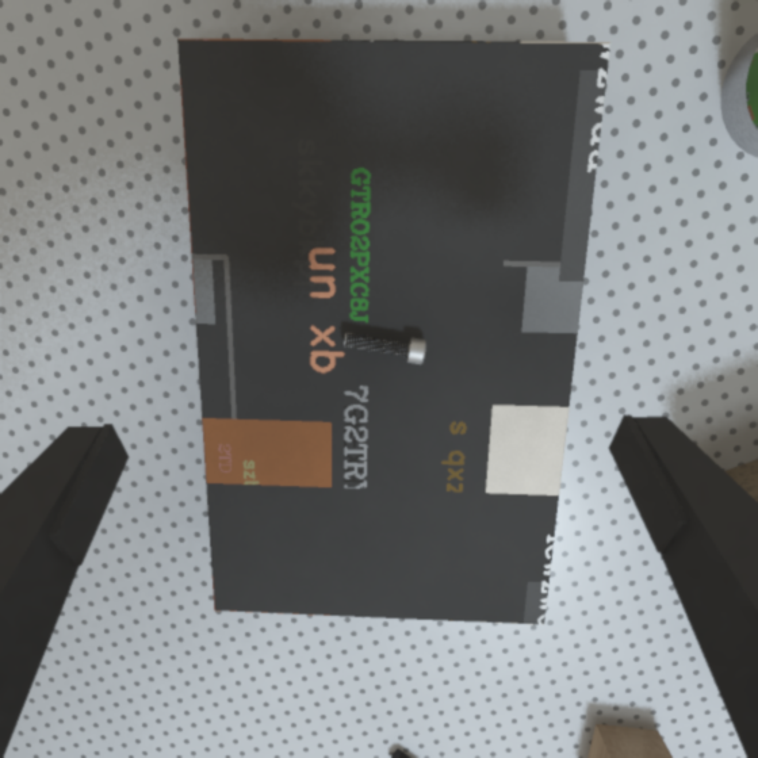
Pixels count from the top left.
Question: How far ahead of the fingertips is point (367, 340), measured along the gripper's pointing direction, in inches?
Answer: approx. 2.9 in

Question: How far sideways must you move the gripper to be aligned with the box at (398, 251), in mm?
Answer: 11 mm to the right

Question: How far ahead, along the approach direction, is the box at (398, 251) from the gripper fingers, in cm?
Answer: approx. 9.5 cm

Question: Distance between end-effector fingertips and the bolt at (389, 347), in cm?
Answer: approx. 8.1 cm

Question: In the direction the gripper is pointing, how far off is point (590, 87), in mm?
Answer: approx. 116 mm

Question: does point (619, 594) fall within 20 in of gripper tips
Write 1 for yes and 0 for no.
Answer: 1

